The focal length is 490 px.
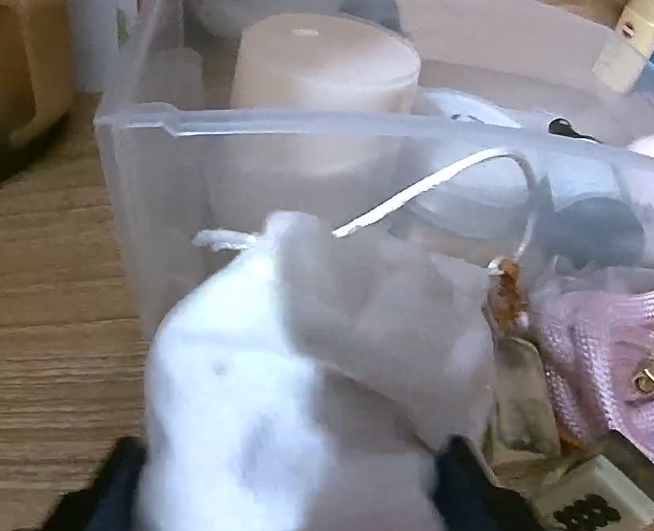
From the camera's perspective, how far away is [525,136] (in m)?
0.11

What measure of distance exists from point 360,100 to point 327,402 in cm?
7.7

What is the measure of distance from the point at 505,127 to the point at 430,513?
0.09 metres

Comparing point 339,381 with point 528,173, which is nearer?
point 339,381

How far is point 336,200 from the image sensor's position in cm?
11.2

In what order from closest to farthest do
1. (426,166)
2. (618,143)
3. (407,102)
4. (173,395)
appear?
(173,395)
(426,166)
(407,102)
(618,143)

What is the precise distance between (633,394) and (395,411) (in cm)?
8.9

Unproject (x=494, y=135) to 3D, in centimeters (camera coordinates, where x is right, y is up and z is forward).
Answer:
(3.8, 3.0, 10.4)

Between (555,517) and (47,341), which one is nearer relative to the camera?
(555,517)

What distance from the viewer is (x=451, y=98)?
200 mm

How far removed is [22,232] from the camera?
0.16 meters

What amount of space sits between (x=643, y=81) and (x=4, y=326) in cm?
32.3

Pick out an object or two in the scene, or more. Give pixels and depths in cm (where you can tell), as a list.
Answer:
- clear plastic bin (372, 124)
- small grey block (594, 497): 9.9 cm
- white drawstring pouch (229, 410): 8.6 cm

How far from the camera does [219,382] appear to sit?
0.283 ft

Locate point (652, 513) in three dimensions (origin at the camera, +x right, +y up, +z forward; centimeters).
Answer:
(8.4, -5.8, 9.0)

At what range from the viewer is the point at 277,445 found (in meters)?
0.09

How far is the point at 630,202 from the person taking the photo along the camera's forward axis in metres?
0.13

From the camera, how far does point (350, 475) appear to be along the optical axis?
0.09 m
